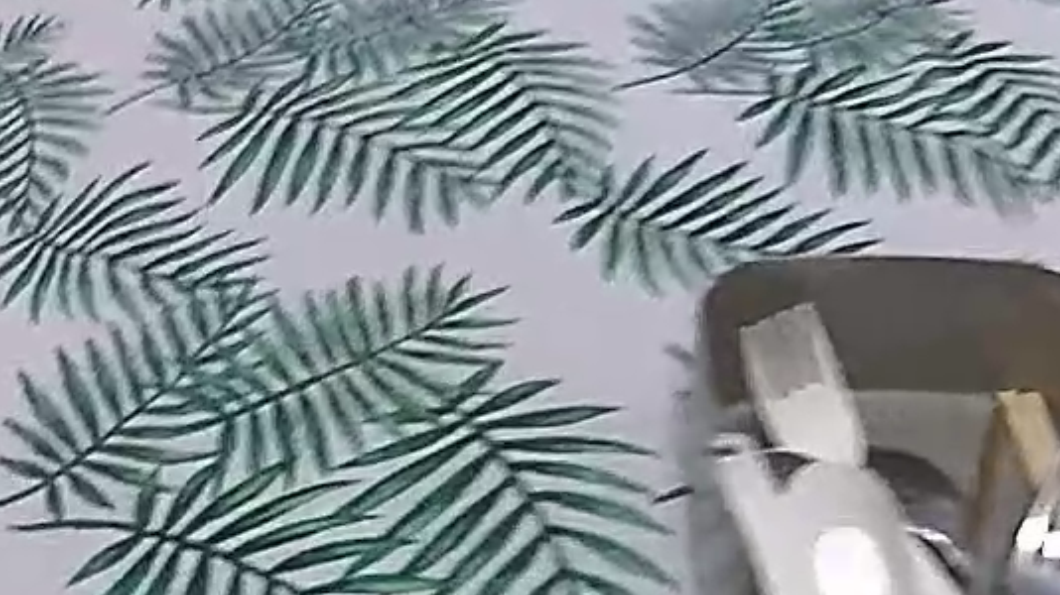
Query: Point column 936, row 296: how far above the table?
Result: 4.2 centimetres
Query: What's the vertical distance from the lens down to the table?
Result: 26.8 centimetres
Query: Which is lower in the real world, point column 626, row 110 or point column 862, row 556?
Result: point column 626, row 110
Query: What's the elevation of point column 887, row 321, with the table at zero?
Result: 3.2 centimetres
